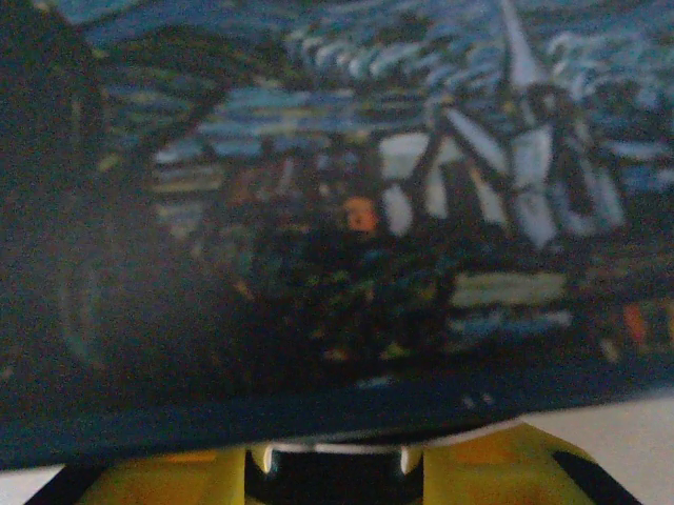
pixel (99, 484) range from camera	6 cm
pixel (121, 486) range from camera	6 cm
